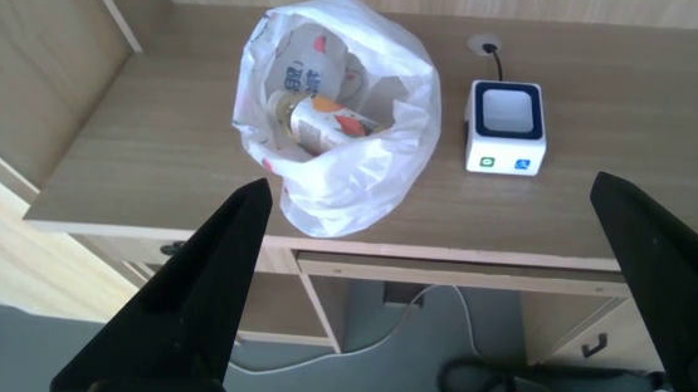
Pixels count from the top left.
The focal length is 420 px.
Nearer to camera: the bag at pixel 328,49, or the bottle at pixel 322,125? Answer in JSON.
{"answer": "bottle"}
